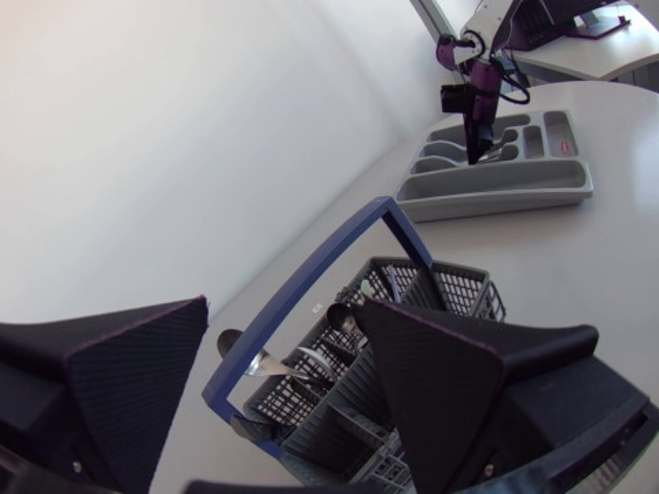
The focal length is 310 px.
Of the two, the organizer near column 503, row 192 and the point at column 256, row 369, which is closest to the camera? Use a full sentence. Comparing how far the organizer near column 503, row 192 and the point at column 256, row 369 are from the camera, the nearer is the point at column 256, row 369.
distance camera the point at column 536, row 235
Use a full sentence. The distance between the camera and the point at column 536, row 235 comes out to 37.1 cm.
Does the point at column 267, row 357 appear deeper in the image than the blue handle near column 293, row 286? Yes
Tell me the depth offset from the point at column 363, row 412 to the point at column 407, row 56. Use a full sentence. Along the depth axis, the point at column 407, row 56 lies beyond the point at column 363, row 412 by 67.1 cm.
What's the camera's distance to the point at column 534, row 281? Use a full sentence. The distance from the camera to the point at column 534, row 281 is 32.7 cm.
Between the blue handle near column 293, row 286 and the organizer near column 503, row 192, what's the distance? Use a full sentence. The estimated distance from the organizer near column 503, row 192 to the blue handle near column 293, row 286 is 37.7 cm.
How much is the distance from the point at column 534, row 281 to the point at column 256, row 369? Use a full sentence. A string stretched from the point at column 534, row 281 to the point at column 256, row 369 would measure 33.7 cm.
